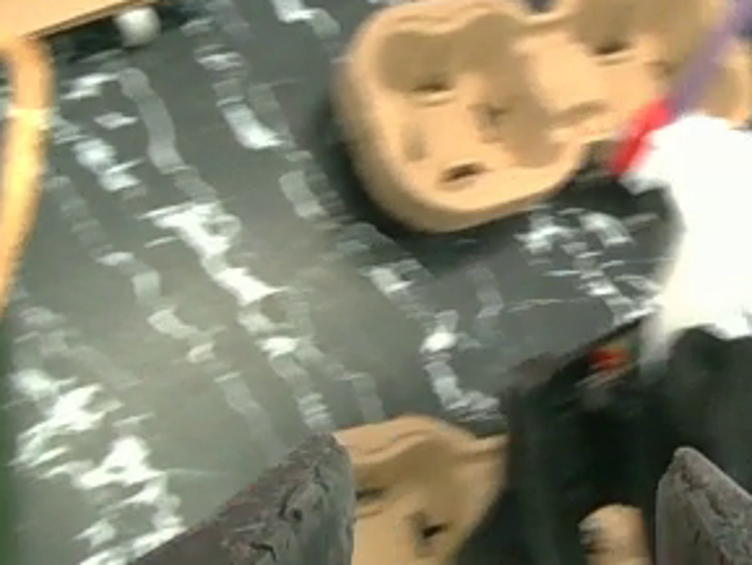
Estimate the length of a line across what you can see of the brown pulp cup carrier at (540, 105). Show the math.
Actual size ≈ 9.7 cm
Opposite edges: (522, 2), (556, 191)
Size in the image = √((556 − 522)² + (191 − 2)²) = 192 px
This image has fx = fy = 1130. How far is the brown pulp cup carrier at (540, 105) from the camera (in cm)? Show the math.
Depth = focal length × actual size ÷ size in the image = 1130 × 9.7 ÷ 192 = 57.1 cm
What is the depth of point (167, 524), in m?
0.508
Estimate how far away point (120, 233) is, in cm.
52.7
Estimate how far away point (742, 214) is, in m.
0.331
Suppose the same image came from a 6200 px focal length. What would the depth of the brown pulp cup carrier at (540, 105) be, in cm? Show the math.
Depth = focal length × actual size ÷ size in the image = 6200 × 9.7 ÷ 192 = 313.2 cm
